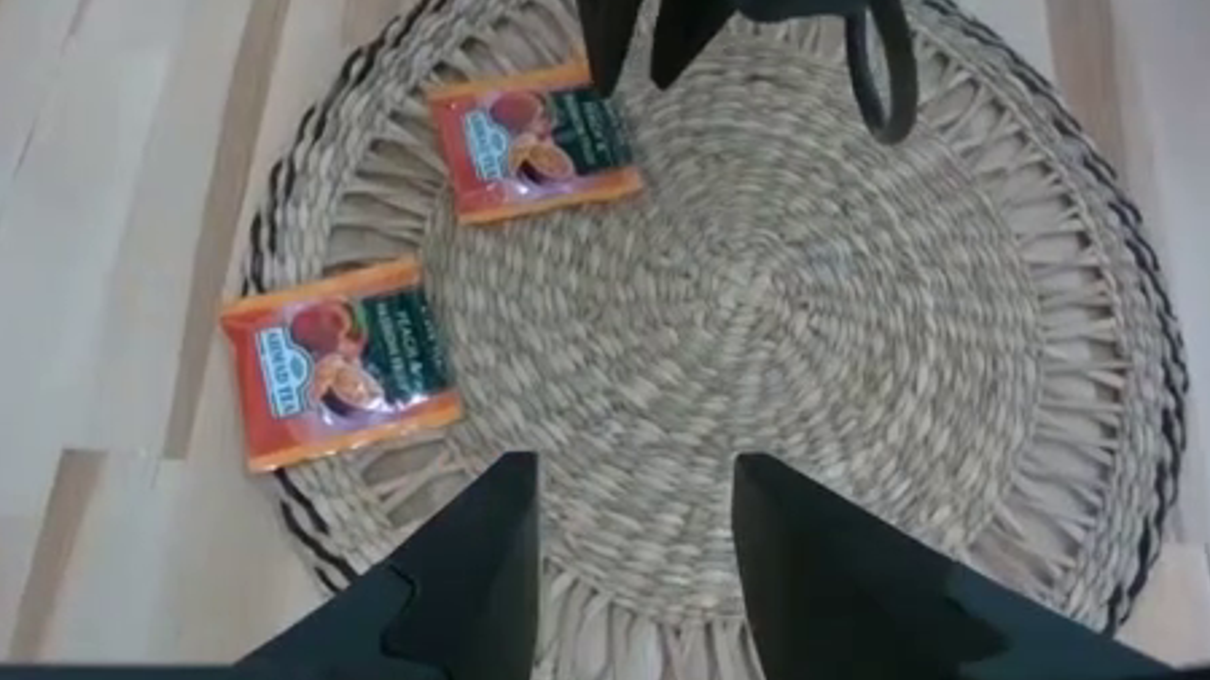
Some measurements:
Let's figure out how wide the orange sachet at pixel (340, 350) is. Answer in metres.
It's about 0.072 metres across.
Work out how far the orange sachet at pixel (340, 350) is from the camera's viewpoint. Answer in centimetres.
Looks like 31.7 centimetres.
